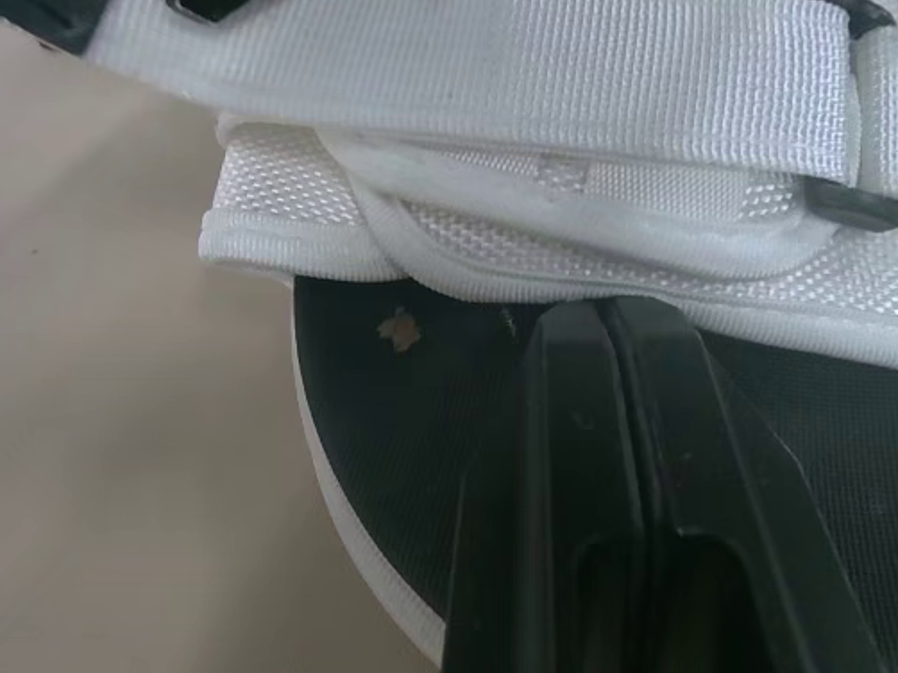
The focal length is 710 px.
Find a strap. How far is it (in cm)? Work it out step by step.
Pixel: (657, 70)
Endpoints: (103, 21), (845, 88)
Size in the image = √((845 − 103)² + (88 − 21)²) = 745 px
Physical size ≈ 9.2 cm
Distance from the camera = focal length × physical size ÷ size in the image = 710 × 9.2 ÷ 745 = 8.8 cm
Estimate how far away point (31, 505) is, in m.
0.114
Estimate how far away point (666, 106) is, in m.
0.089
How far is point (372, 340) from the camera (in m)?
0.099
